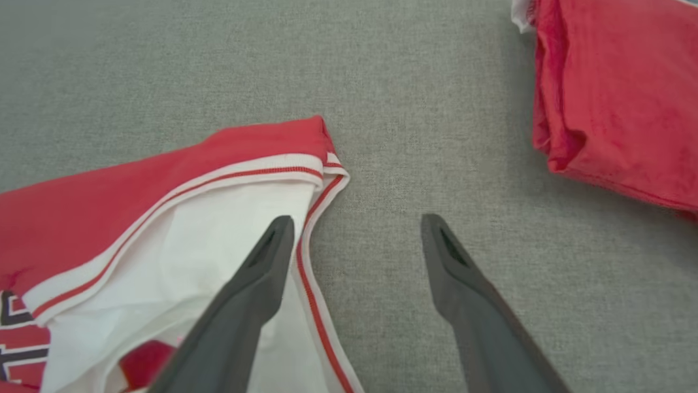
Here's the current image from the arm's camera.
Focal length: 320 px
The spot at pixel (468,212) lies at roughly 16.8 centimetres from the camera.
The camera is separated from the spot at pixel (363,50) by 21.4 centimetres.
Of the spot at pixel (691,227) and the spot at pixel (678,176), nearest the camera position is the spot at pixel (678,176).
The image puts the spot at pixel (540,222) at a depth of 16.5 centimetres.
The spot at pixel (661,97) sits 14.0 centimetres from the camera.
As far as I can tell, the spot at pixel (105,324) is 13.5 centimetres from the camera.
